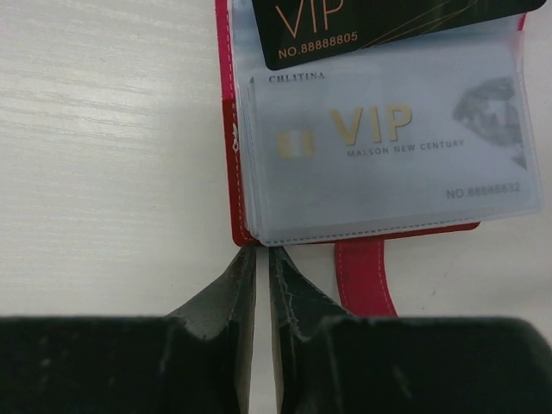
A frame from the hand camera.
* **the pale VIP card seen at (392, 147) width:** 5.5 cm
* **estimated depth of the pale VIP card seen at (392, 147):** 11.6 cm
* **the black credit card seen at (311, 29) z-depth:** 11.0 cm
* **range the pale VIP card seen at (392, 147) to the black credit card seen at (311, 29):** 4.3 cm
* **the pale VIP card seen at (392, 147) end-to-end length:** 8.8 cm
